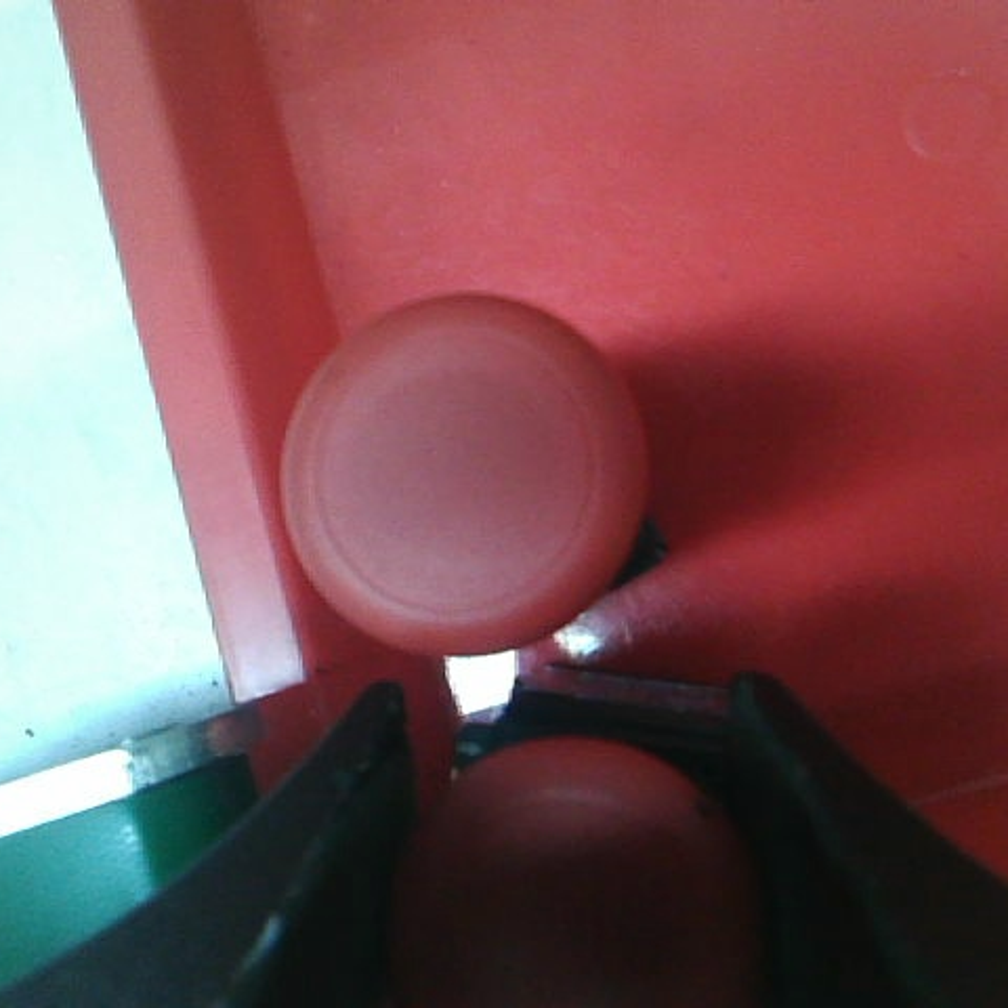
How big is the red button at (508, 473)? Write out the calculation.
Actual size ~ 3.8 cm
Opposite edges: (284, 473), (645, 473)
Size in pixels = 645 - 284 = 361 px
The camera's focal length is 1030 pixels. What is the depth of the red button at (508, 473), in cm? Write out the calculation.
Distance from the camera = focal length * actual size / size in pixels = 1030 * 3.8 / 361 = 10.8 cm
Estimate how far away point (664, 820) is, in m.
0.10
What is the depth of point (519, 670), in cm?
18.0
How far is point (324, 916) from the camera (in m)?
0.08
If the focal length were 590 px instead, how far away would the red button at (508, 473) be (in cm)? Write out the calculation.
Distance from the camera = focal length * actual size / size in pixels = 590 * 3.8 / 361 = 6.2 cm
